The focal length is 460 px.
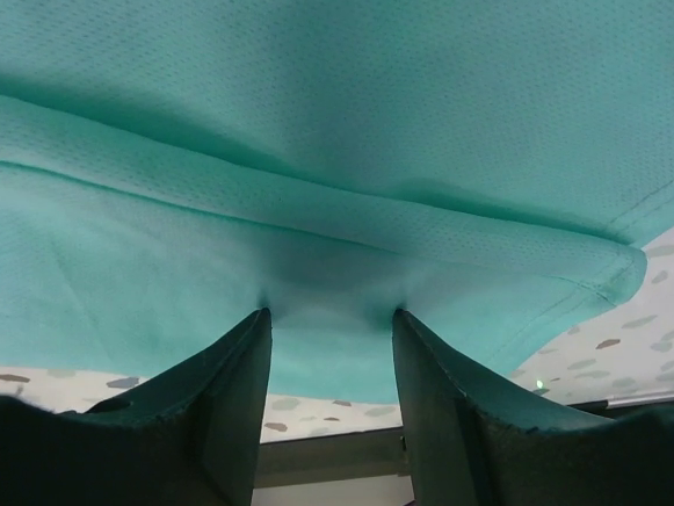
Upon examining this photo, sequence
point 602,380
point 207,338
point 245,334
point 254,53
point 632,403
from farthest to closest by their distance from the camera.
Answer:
point 632,403 → point 602,380 → point 207,338 → point 245,334 → point 254,53

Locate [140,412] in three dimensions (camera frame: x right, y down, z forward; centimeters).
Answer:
(-2.9, 2.3, 6.6)

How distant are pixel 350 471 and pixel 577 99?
0.346 metres

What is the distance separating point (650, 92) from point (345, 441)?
0.275 metres

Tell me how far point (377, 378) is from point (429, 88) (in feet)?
0.438

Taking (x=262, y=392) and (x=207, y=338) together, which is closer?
(x=262, y=392)

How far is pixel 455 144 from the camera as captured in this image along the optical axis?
0.373 feet

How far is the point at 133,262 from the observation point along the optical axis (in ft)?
0.437

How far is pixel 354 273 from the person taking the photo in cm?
14.0

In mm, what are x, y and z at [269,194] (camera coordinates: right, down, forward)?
(-17, -14, 113)

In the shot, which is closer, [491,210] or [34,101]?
[34,101]

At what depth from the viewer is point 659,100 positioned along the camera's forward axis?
10.7cm

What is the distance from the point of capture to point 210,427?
75mm

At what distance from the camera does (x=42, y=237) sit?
123 mm

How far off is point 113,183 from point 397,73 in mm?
67

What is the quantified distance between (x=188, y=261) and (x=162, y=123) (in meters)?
0.044

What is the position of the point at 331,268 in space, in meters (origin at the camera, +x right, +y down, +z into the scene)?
(-0.002, 0.005, 0.137)

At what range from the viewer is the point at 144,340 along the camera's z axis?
16.6 centimetres

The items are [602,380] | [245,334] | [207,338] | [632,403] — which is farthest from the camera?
[632,403]

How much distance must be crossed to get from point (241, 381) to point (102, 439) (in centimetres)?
5.8

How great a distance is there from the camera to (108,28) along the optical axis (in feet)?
0.283

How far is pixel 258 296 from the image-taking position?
14.7 centimetres

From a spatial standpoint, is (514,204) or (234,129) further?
(514,204)
